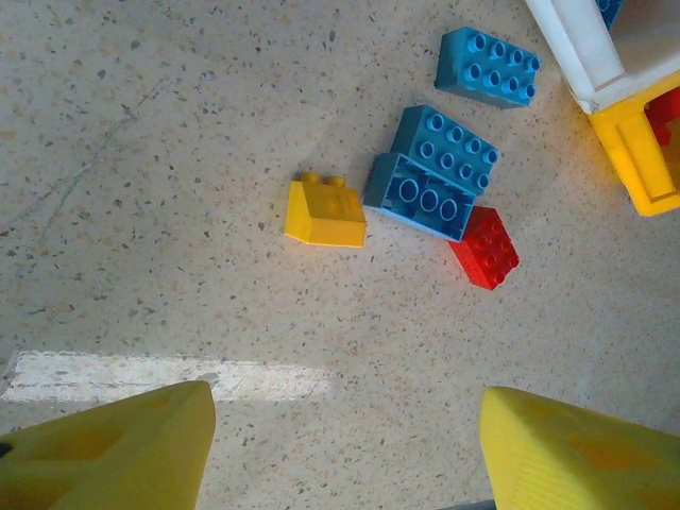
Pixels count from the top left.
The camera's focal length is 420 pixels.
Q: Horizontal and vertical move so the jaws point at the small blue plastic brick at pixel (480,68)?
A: Jog 7.5 centimetres right and 6.1 centimetres up.
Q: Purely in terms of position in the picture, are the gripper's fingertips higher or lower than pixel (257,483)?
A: In the picture, the gripper's fingertips appear higher than pixel (257,483).
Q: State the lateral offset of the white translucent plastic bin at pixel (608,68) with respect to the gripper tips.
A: It comes to 16.4 centimetres right.
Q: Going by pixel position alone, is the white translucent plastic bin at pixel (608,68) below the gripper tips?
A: No.
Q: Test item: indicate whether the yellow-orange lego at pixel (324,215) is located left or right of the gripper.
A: My answer: left.
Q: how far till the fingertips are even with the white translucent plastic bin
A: Around 21.9 centimetres forward.
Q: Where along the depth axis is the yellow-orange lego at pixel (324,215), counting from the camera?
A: I'd estimate 19.9 centimetres.
